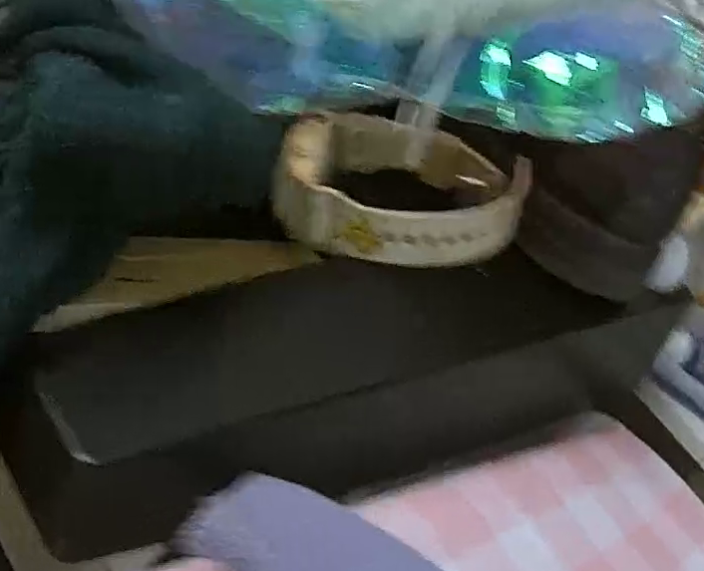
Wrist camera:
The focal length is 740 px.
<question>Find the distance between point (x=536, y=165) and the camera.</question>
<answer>0.293 metres</answer>
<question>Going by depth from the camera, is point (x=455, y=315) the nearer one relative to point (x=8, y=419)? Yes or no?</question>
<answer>no</answer>
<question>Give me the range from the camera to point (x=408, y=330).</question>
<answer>0.245 metres</answer>
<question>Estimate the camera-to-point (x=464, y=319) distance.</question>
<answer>0.259 metres</answer>
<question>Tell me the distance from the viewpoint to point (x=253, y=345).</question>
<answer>0.216 metres</answer>
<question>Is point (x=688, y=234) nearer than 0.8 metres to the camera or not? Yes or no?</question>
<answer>yes</answer>
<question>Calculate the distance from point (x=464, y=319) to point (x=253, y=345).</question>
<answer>0.080 metres</answer>
